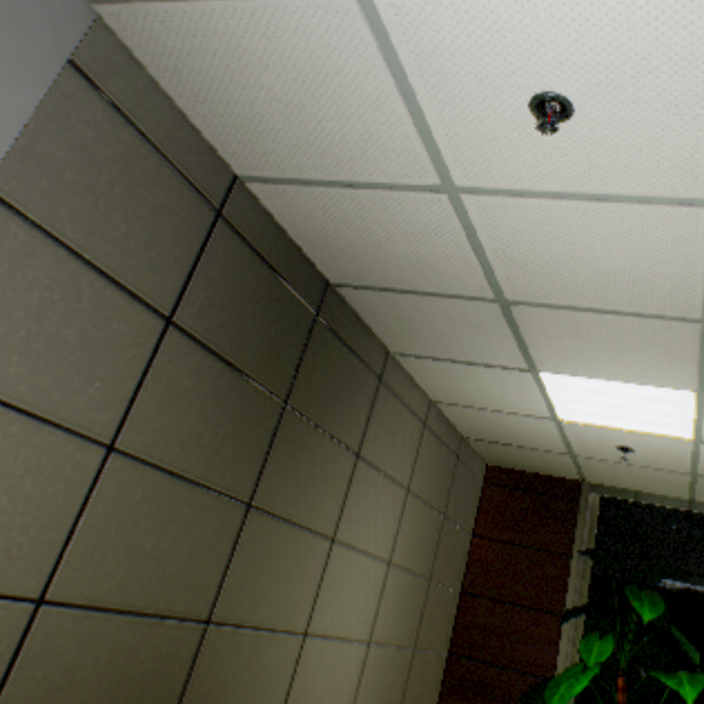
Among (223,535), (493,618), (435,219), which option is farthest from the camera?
(493,618)

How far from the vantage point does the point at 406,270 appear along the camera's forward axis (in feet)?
11.7

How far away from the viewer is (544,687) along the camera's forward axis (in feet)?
18.8

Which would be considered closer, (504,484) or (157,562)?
(157,562)

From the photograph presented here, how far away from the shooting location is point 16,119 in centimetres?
221

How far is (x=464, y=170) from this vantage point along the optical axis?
2564 mm

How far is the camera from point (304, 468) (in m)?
4.10

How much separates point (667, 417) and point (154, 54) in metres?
3.72

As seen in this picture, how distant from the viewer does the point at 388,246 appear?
3.36 metres

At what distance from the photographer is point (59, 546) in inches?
107

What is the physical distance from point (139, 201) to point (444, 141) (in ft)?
3.72

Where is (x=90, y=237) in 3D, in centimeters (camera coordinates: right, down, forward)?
(-86, -41, 257)

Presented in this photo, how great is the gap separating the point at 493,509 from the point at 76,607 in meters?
5.00

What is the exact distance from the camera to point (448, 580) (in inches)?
264

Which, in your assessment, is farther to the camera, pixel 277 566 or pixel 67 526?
pixel 277 566

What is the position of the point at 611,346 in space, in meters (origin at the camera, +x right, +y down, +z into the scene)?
(1.40, -0.04, 3.70)

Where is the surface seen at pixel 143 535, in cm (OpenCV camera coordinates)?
(-75, 66, 307)

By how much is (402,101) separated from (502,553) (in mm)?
5614

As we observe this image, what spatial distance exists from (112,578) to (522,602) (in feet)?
15.7

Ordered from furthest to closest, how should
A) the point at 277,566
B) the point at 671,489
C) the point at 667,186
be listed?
the point at 671,489, the point at 277,566, the point at 667,186

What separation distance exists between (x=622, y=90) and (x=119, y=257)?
1.82 meters

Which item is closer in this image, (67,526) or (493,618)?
(67,526)

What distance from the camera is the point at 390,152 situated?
8.55 ft
